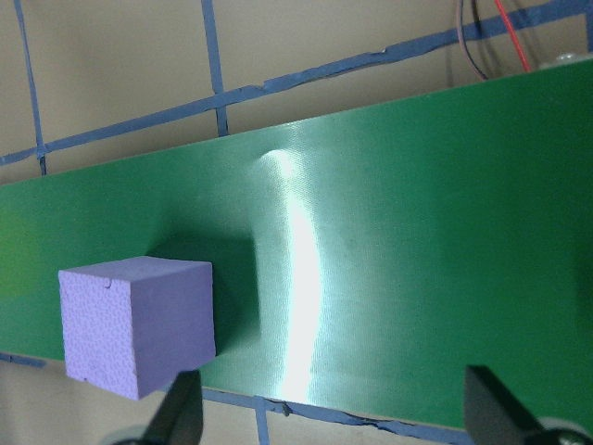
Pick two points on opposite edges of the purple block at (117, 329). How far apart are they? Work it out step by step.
True size ≈ 8.1 cm
Endpoints: (63, 334), (212, 322)
Apparent size = sqrt((212 - 63)^2 + (334 - 322)^2) = 149 px
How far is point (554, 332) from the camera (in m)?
0.17
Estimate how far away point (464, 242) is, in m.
0.18
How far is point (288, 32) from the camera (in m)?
0.29
